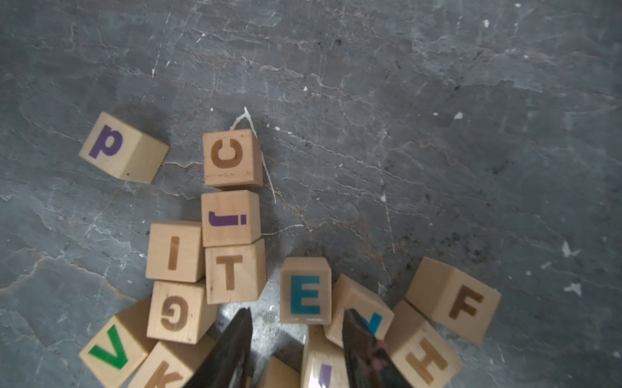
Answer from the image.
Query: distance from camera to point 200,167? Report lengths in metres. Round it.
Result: roughly 0.16 metres
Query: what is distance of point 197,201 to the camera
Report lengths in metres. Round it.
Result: roughly 0.16 metres
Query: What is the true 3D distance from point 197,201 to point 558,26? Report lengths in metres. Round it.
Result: roughly 0.28 metres
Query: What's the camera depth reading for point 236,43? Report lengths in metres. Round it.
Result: roughly 0.16 metres
